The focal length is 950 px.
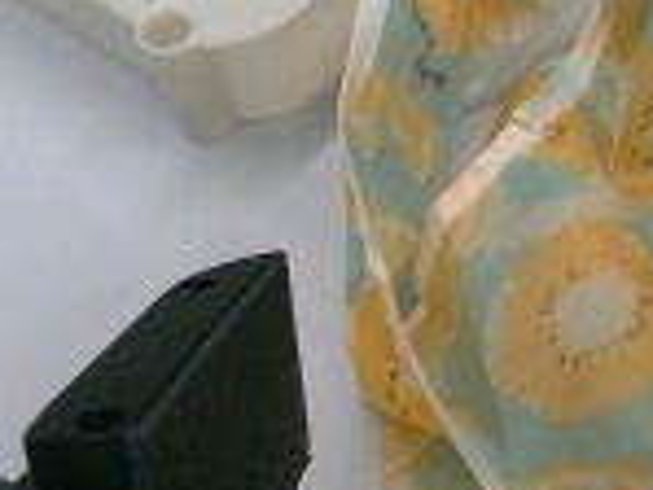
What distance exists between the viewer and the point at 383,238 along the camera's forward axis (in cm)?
21.0

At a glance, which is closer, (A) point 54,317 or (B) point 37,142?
(A) point 54,317

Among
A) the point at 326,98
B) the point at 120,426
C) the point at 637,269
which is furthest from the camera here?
the point at 326,98

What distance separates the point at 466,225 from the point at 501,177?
0.013 meters

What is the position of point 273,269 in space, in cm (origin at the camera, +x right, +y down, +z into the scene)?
(-0.5, 0.3, 10.8)

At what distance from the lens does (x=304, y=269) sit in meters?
0.266

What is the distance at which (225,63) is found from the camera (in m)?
0.270

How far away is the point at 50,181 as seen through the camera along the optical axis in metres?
0.298

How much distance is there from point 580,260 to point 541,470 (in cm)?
4.5

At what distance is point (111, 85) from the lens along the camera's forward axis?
314mm

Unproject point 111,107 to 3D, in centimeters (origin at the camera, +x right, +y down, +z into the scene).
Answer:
(-6.1, -4.0, 30.9)

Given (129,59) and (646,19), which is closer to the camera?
(646,19)

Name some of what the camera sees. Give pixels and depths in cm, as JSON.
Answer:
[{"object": "fruit-print cloth", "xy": [646, 325], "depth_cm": 16.1}]

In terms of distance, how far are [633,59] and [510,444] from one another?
0.365 feet

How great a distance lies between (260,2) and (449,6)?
0.075 m

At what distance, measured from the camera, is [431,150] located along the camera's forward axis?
26.0 centimetres

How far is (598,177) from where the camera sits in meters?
0.199

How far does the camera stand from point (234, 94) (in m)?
0.282
